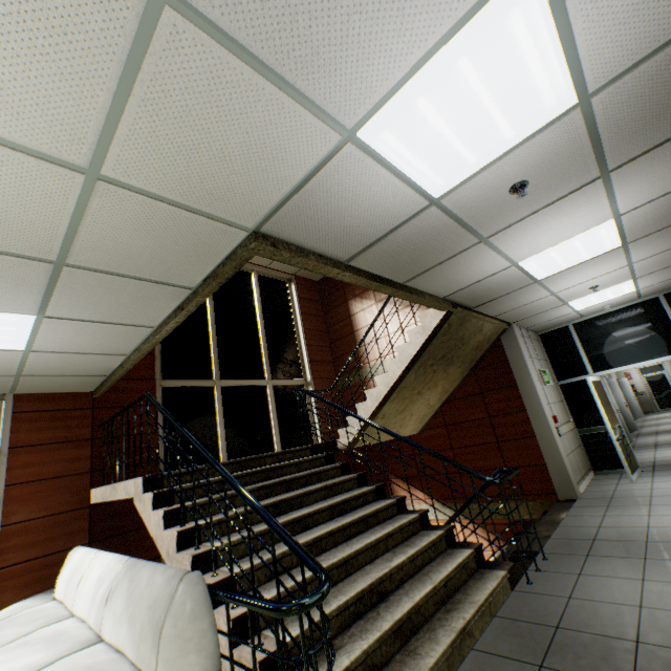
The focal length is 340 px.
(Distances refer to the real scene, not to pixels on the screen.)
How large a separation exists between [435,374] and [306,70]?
17.9 ft

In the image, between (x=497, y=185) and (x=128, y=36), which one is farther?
(x=497, y=185)

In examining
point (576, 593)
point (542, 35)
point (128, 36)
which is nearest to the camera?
point (128, 36)

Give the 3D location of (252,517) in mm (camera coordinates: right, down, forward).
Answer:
(-876, 1911, 3525)

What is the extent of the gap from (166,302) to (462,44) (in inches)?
119

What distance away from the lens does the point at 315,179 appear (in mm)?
2156

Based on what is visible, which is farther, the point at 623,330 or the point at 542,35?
the point at 623,330

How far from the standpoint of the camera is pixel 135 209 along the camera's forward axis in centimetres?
210

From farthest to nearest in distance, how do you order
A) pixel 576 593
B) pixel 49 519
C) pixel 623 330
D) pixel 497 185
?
pixel 623 330 → pixel 49 519 → pixel 576 593 → pixel 497 185

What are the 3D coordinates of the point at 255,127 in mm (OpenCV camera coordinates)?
(-416, -1079, 1739)

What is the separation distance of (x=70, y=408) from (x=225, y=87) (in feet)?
19.2

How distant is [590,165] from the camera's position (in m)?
2.55

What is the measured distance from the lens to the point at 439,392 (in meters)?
6.95

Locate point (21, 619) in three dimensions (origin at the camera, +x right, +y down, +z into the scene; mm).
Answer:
(-3155, 2850, 3371)

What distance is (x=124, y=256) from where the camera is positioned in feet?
8.22

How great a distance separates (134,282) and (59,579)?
382 cm

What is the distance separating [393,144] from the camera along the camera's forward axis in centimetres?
201

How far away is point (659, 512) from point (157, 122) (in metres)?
6.85

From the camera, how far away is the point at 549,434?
6.15 m

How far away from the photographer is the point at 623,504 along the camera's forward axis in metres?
5.06

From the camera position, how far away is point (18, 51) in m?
1.27

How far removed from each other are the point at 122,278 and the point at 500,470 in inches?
185

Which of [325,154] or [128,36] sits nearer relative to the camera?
[128,36]
